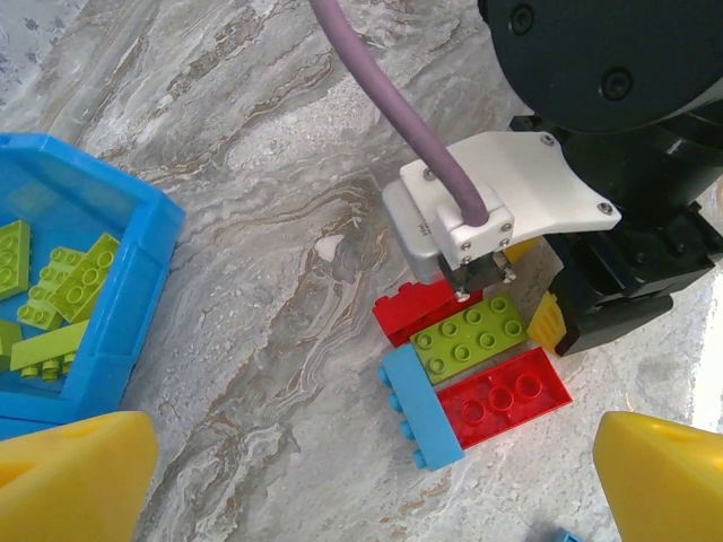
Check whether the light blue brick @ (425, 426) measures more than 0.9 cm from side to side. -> yes
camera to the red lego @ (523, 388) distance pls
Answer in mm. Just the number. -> 235
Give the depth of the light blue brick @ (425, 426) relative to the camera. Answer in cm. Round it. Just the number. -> 23
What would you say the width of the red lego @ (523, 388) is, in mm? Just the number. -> 31
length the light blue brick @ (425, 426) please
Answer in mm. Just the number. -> 62
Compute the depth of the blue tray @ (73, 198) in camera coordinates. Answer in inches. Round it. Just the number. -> 12
